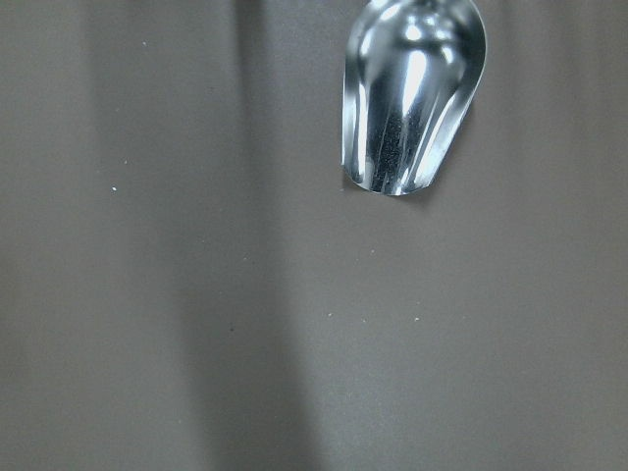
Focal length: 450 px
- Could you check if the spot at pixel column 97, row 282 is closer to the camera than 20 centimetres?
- No
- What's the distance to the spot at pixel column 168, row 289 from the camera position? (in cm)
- ~36.4 centimetres
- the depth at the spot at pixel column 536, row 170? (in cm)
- ~34.8 centimetres
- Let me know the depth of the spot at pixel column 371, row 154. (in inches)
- ~13.3 inches
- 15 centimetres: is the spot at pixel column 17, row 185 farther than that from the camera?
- Yes
